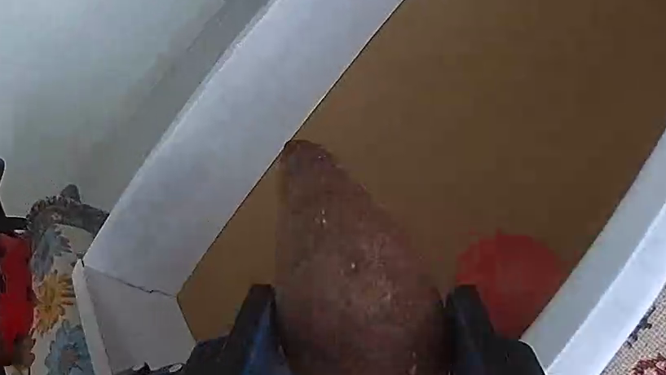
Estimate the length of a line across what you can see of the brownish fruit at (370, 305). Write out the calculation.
Actual size ≈ 3.6 cm
Edge pixels: (279, 314), (439, 299)
Size in pixels = sqrt((439 - 279)^2 + (314 - 299)^2) = 161 px
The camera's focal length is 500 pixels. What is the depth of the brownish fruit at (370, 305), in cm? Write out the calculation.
Distance from the camera = focal length * actual size / size in pixels = 500 * 3.6 / 161 = 11.2 cm
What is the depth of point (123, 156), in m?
1.886
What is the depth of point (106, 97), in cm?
178.6
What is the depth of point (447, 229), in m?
0.307
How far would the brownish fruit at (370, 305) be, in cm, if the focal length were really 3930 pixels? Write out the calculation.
Distance from the camera = focal length * actual size / size in pixels = 3930 * 3.6 / 161 = 87.9 cm
